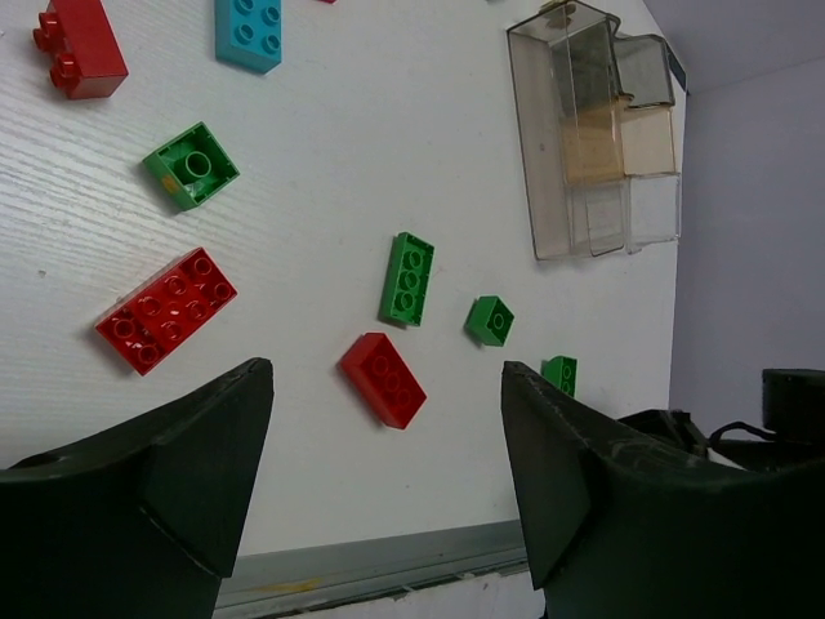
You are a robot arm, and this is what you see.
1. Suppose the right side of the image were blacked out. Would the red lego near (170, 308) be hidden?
No.
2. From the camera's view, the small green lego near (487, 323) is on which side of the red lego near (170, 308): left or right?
Right.
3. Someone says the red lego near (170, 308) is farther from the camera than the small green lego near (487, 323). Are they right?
No.
